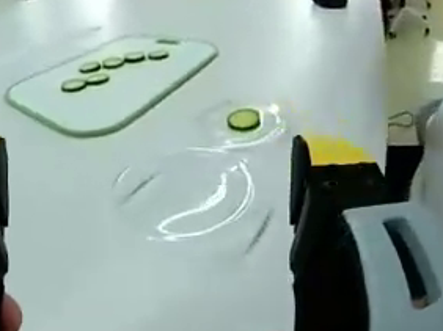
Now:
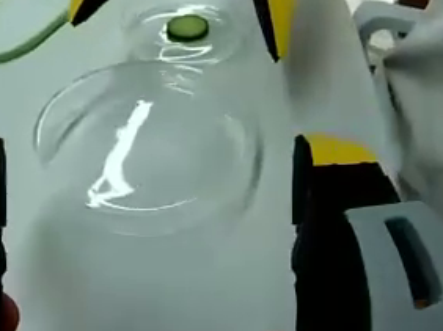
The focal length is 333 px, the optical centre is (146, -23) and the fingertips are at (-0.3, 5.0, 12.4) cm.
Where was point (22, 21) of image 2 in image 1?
[117, 105]
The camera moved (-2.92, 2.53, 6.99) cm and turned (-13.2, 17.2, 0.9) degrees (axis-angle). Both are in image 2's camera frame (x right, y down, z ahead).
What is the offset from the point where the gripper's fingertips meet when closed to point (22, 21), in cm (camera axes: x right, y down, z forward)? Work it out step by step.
In image 1: (117, 105)
Lens distortion: too large to triangulate
Depth ≈ 27.9 cm
Right of the camera ≈ -11.0 cm
Down from the camera ≈ 3.9 cm
Offset = (right, down, depth) - fingertips = (-11.0, 3.9, 27.9) - (-0.3, 5.0, 12.4) = (-10.7, -1.1, 15.5) cm
Between the fingers? no
